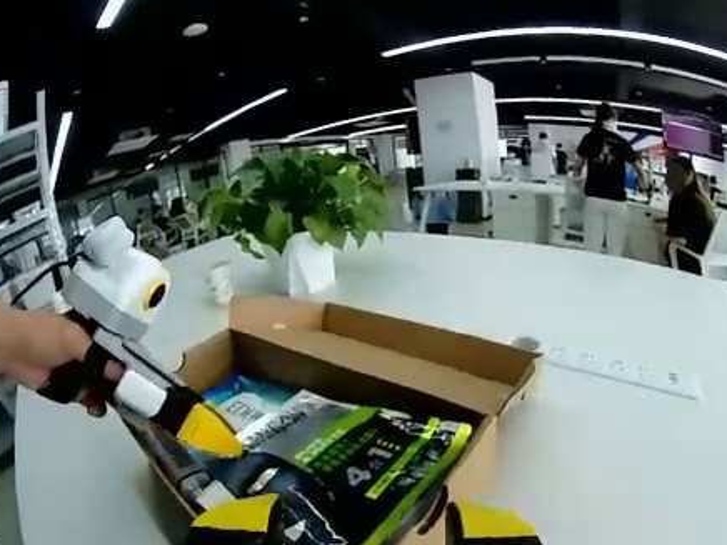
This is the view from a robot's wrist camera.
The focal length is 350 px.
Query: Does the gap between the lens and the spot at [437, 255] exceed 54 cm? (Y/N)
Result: Y
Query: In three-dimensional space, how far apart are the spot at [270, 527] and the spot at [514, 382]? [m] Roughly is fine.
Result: The distance is about 0.31 m.
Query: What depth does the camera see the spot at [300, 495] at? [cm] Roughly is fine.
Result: Looks like 16 cm.
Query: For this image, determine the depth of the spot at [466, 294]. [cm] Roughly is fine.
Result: Maybe 62 cm.
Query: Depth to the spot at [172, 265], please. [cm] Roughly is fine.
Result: Around 134 cm.
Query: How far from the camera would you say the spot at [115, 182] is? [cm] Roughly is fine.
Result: 529 cm.
